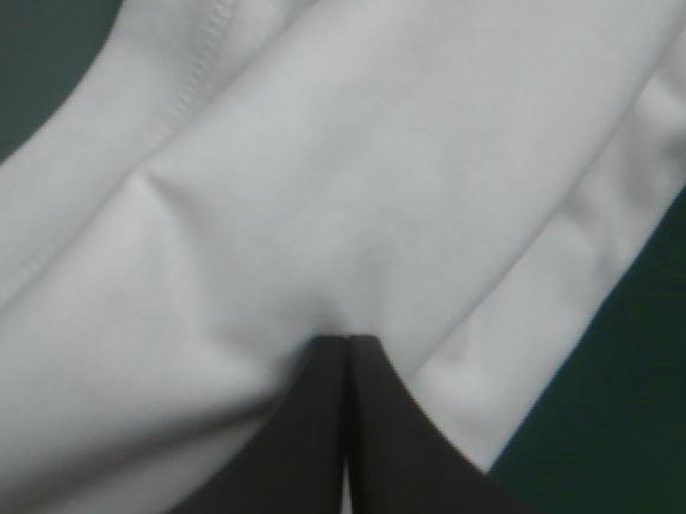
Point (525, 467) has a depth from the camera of 158mm.
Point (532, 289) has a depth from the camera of 163mm.
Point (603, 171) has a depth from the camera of 175mm.
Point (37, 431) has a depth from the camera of 99mm.
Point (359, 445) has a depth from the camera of 88mm.
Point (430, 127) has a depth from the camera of 134mm.
